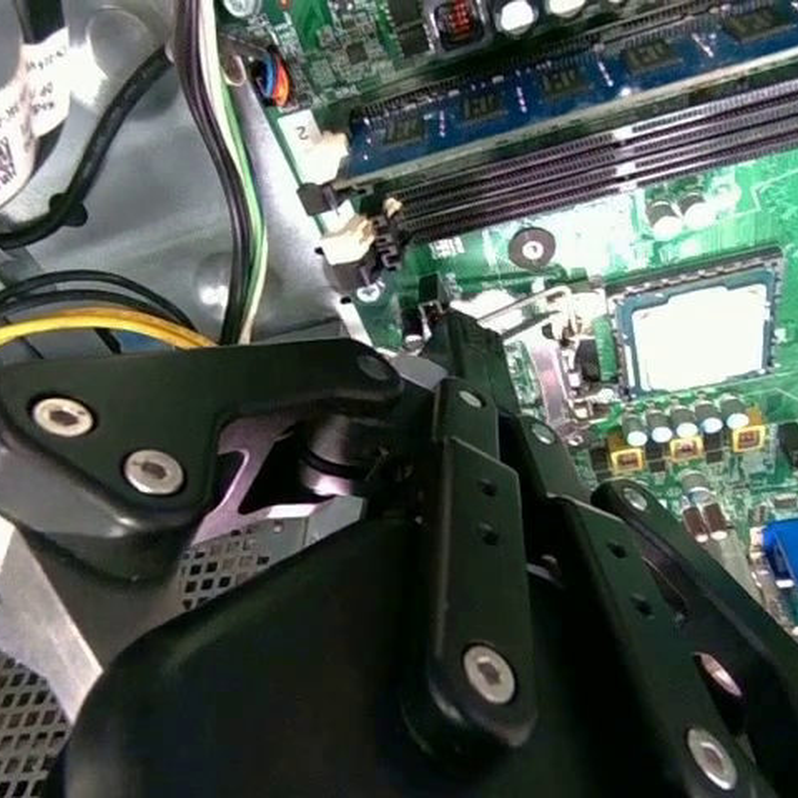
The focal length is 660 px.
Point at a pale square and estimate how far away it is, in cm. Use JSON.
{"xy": [697, 338], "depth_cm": 17.6}
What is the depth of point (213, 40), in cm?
12.4
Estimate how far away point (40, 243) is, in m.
0.178
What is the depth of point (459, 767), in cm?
6.2
